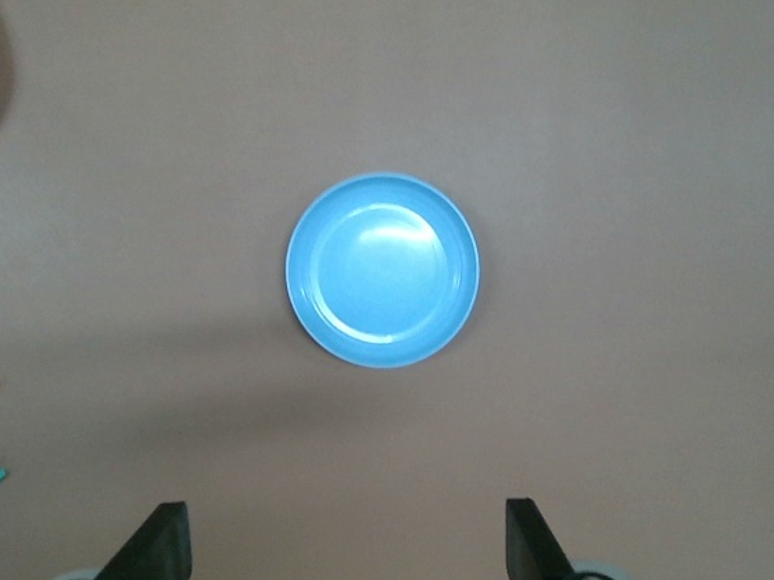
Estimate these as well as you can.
<question>Estimate how much forward motion is left before the fingertips draw even with the blue plate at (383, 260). Tell me briefly.</question>
<answer>16.3 in in the pointing direction.</answer>
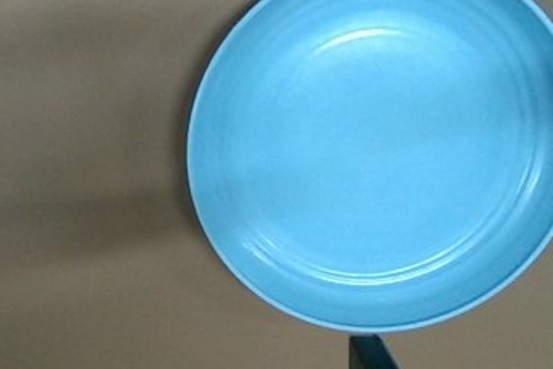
<question>Estimate how much forward motion is left before the fingertips draw even with the blue plate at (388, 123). Tell me briefly.</question>
<answer>6.6 in in the pointing direction.</answer>
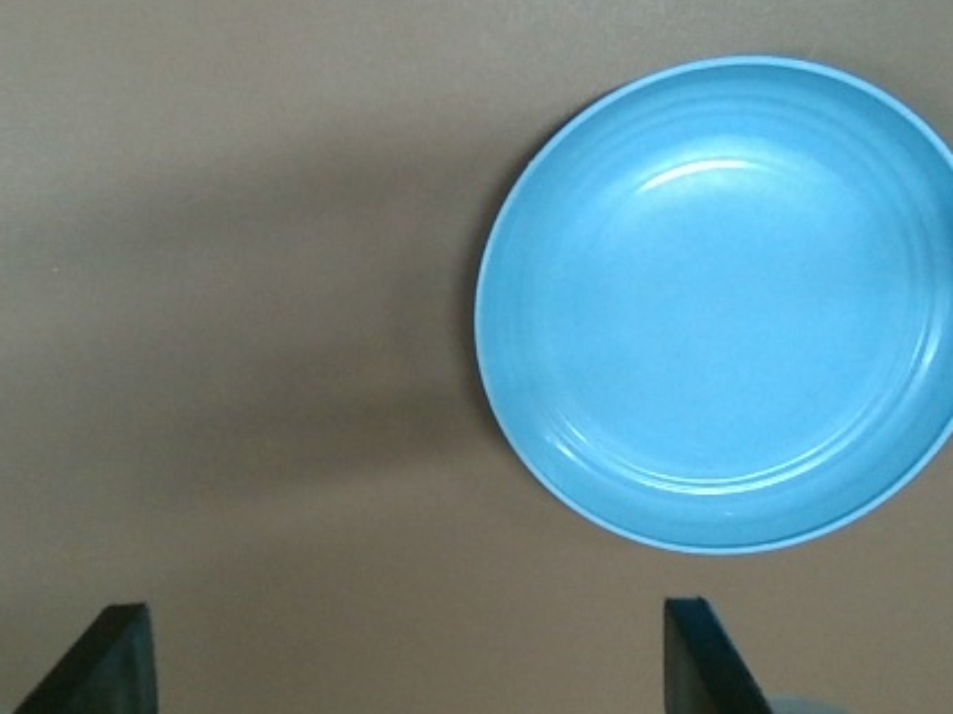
<question>Estimate how much forward motion is left before the fingertips draw even with the blue plate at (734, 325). Tell me briefly.</question>
<answer>7.6 in in the pointing direction.</answer>
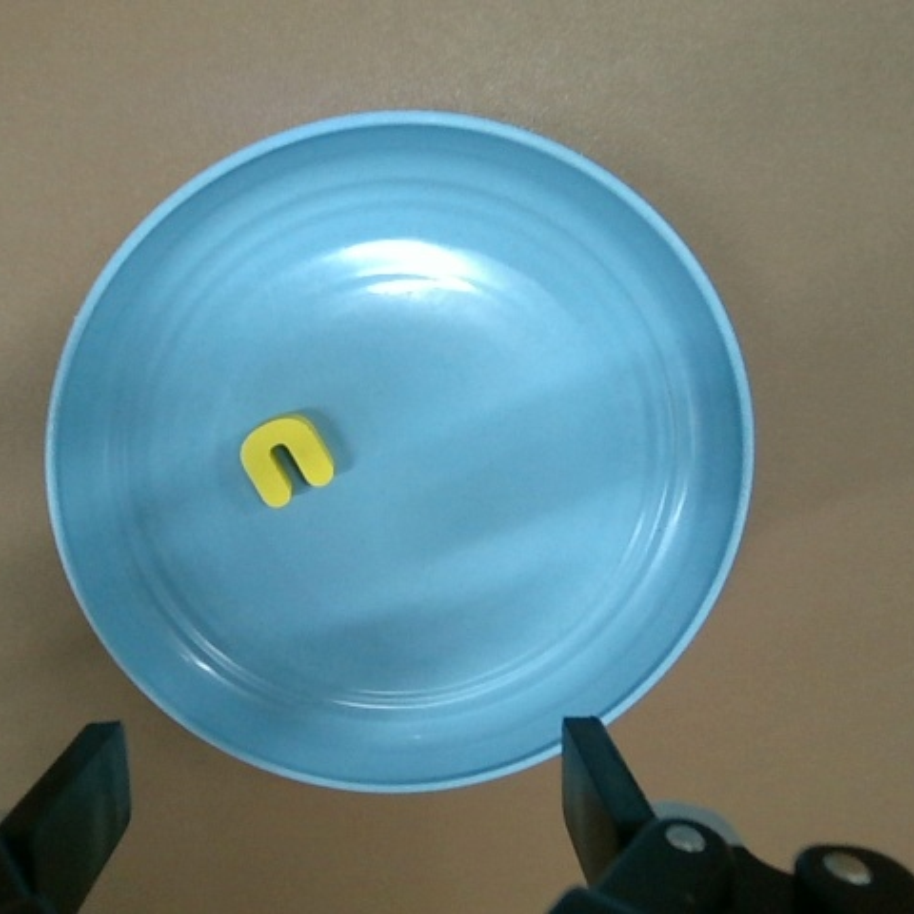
<question>Estimate how much forward motion is left before the fingertips draw even with the blue plate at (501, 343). Tell me briefly.</question>
<answer>2.5 in in the pointing direction.</answer>
